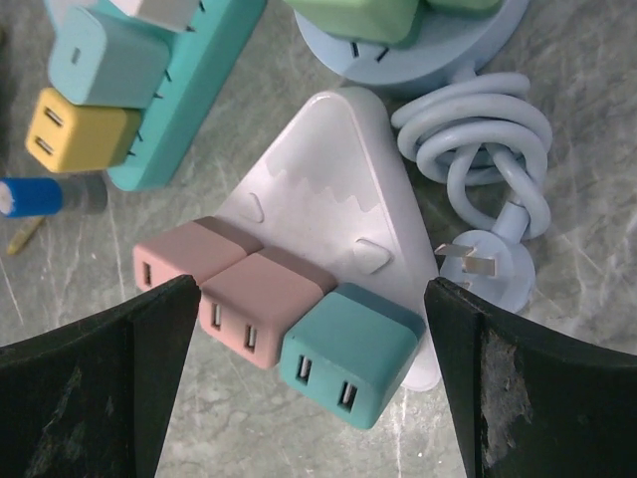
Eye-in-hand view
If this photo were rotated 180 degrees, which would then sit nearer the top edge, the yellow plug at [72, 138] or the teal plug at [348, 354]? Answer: the teal plug
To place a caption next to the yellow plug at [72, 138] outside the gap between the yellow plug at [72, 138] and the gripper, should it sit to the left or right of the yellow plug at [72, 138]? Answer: left
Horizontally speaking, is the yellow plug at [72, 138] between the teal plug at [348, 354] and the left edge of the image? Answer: yes
